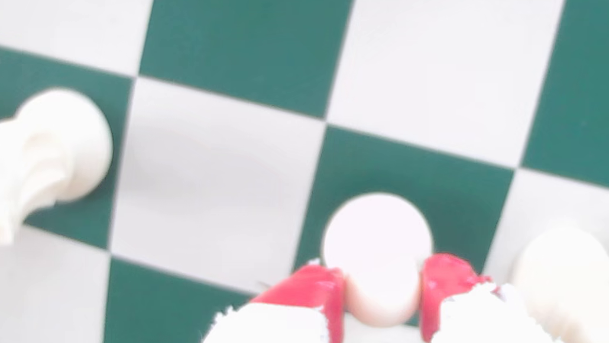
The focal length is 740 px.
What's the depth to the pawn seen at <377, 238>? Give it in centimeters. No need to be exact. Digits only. 12
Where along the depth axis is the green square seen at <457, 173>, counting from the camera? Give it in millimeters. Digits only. 136
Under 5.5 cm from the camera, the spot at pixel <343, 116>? no
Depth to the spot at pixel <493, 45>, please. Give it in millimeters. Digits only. 130
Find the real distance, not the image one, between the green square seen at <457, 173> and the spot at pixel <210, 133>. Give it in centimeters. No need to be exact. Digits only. 5
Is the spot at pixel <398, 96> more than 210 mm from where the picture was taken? no
